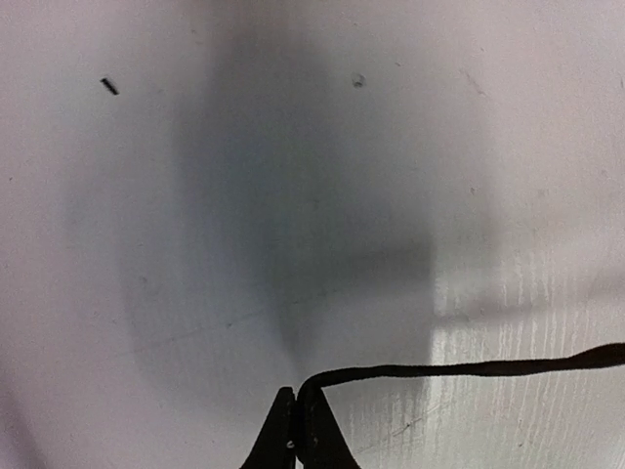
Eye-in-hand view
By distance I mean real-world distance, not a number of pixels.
distance point (524, 267) and point (325, 228)
Answer: ~6.8 cm.
i need the depth for point (129, 38)
Answer: ~10.7 cm.
Depth of point (53, 361) from the viewer?
Answer: ~12.6 cm.
Distance of point (257, 365) relative to point (328, 56)?
Answer: ~10.7 cm.
Depth of point (328, 56) from the viewer?
Answer: ~9.7 cm.
How far away does point (325, 228) sit from the point where this was shot?
Answer: ~10.2 cm.
Along the viewing direction, how far away is point (524, 267)?
Answer: ~9.3 cm.
I want to know how far point (512, 214) is from the camera.
Answer: ~9.3 cm.
